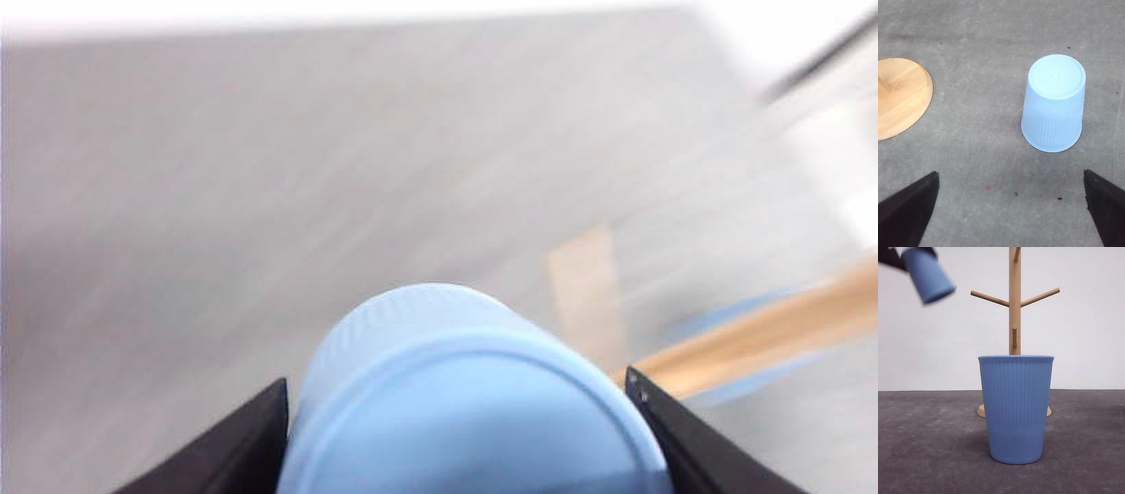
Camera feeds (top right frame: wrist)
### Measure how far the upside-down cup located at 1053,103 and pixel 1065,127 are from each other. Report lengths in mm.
49

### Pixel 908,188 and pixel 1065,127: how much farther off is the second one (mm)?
154

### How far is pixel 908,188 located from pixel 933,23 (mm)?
421

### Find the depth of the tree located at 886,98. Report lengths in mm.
367

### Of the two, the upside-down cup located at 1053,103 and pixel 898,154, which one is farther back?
pixel 898,154

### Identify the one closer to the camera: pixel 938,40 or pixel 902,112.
pixel 902,112

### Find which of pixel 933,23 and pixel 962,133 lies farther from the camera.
pixel 933,23

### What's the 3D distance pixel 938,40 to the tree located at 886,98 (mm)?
144

